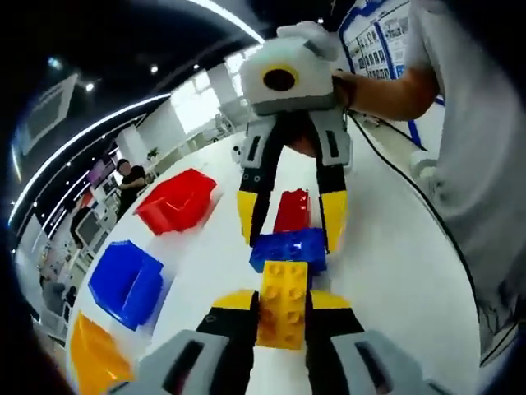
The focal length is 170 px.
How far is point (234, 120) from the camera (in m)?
1.621
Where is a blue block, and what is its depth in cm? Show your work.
Location: (298, 246)
Edges: (252, 250), (325, 250)
Apparent size = 325 - 252 = 73 px
Actual size: about 6.2 cm
Distance = focal length * actual size / apparent size = 170 * 6.2 / 73 = 14.4 cm
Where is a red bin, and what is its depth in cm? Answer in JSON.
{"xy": [179, 201], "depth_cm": 37.5}
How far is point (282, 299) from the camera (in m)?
0.107
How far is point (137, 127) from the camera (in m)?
4.045
